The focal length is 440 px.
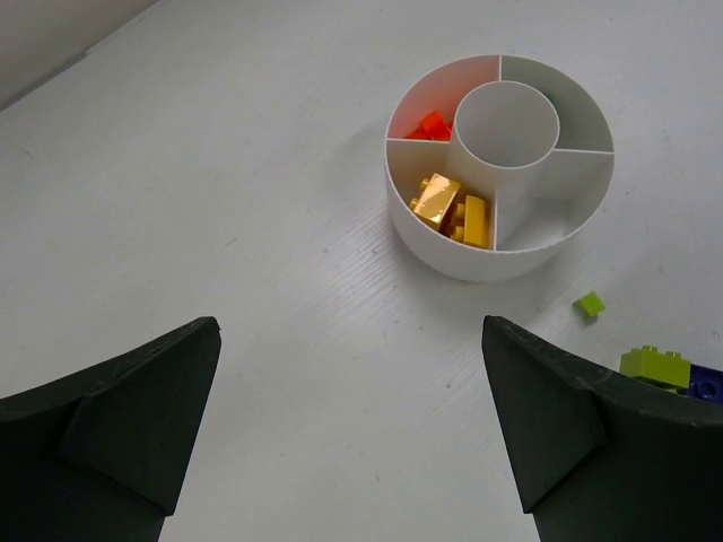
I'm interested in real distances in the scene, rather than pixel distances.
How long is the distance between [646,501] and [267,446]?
304mm

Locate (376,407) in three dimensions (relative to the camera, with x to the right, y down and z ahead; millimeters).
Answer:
(9, 98, 334)

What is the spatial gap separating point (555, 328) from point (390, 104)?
24.5cm

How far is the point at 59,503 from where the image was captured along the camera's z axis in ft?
0.242

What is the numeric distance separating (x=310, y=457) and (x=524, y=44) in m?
0.417

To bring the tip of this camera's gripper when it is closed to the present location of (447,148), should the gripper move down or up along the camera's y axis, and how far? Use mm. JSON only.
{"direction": "up", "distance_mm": 101}

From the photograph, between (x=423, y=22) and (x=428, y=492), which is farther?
(x=423, y=22)

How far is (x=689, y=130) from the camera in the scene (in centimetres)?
38.3

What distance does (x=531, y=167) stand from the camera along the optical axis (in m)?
0.255

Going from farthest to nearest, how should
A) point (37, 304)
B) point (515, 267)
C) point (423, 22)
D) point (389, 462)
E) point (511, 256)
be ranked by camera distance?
point (423, 22)
point (37, 304)
point (389, 462)
point (515, 267)
point (511, 256)

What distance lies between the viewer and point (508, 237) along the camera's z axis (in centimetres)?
35.7

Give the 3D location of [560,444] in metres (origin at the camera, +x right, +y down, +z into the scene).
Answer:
(0.041, 0.035, 0.091)

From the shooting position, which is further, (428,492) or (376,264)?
(376,264)

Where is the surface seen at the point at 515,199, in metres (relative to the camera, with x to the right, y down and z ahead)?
(0.100, -0.052, 0.292)

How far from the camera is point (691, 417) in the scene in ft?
0.205

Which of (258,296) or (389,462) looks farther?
(258,296)

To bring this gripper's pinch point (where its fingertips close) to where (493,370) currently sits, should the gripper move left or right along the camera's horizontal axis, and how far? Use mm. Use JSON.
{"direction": "right", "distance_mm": 46}

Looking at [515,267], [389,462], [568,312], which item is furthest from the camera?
[568,312]

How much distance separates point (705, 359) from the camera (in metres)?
0.328

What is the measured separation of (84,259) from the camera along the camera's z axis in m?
0.385

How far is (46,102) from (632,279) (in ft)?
1.862

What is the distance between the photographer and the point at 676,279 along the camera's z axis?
34.7cm

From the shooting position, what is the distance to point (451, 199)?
281 millimetres

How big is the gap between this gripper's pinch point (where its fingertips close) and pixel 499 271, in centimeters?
18.3

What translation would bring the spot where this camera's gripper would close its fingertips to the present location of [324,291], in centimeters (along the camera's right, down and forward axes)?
(-2.7, -0.4, 21.3)

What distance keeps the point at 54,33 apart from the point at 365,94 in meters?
0.322

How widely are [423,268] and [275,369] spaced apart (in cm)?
14.4
